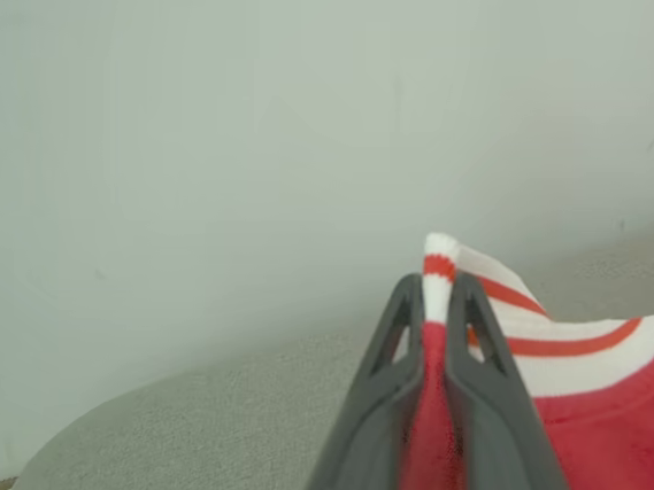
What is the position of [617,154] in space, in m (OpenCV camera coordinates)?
(0.303, -0.098, 0.547)

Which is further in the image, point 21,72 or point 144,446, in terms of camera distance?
point 21,72

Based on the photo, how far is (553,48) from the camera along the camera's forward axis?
1.610 ft

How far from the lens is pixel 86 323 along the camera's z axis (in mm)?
578

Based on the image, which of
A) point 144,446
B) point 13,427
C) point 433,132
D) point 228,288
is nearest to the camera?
point 144,446

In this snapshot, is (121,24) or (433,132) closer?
(121,24)

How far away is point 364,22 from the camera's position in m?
0.470

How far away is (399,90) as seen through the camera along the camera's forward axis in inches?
19.63

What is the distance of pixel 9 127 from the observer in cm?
48.9

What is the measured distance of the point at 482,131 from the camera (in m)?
0.522

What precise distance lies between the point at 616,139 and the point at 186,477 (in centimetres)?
49.7

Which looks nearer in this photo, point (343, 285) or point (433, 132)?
point (433, 132)

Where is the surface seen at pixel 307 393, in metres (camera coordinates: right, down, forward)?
(-0.013, 0.102, 0.387)

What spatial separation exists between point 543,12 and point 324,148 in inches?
9.02

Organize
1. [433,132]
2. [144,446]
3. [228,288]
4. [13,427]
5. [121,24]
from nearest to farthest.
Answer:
[144,446], [121,24], [433,132], [228,288], [13,427]

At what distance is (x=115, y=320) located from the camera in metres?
0.581

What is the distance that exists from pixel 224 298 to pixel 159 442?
201 millimetres

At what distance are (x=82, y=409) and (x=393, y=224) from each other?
38.5cm

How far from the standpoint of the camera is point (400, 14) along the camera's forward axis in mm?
469

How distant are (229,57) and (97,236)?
0.662ft

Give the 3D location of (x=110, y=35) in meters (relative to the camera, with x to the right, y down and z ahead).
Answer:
(-0.162, -0.160, 0.463)

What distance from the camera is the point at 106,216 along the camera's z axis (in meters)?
0.530

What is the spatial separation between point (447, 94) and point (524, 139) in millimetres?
94
